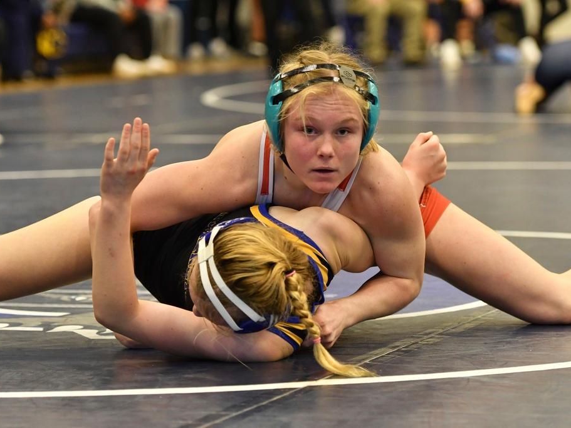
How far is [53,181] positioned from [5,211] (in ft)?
3.41

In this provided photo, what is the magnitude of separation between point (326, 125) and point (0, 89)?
10.5 metres

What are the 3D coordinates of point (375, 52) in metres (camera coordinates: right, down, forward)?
(1.22, -2.18, 16.10)

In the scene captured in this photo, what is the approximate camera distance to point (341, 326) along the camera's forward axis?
2.79m

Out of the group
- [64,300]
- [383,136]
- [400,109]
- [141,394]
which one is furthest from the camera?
[400,109]

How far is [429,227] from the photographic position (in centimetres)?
314

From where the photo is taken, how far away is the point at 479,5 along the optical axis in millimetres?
17467

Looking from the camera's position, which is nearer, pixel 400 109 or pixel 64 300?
pixel 64 300

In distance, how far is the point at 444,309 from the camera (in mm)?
3382

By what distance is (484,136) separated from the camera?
8.00 m

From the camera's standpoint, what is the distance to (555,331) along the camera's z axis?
3082 mm

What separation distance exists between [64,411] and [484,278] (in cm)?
126

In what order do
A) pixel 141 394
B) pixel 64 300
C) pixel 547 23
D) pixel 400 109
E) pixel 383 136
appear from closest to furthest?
pixel 141 394
pixel 64 300
pixel 383 136
pixel 400 109
pixel 547 23

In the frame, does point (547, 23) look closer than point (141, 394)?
No

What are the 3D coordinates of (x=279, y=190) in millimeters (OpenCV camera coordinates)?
(-14, -58, 2906)

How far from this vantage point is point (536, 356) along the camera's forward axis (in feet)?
9.08

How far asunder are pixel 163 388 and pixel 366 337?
67cm

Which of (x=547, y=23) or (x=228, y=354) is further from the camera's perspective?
(x=547, y=23)

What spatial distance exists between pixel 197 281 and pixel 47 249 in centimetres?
57

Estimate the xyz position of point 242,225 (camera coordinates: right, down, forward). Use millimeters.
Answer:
(-94, 26, 2626)

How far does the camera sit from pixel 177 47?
1712 cm

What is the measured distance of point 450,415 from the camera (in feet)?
7.53

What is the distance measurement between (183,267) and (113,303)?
0.92 feet
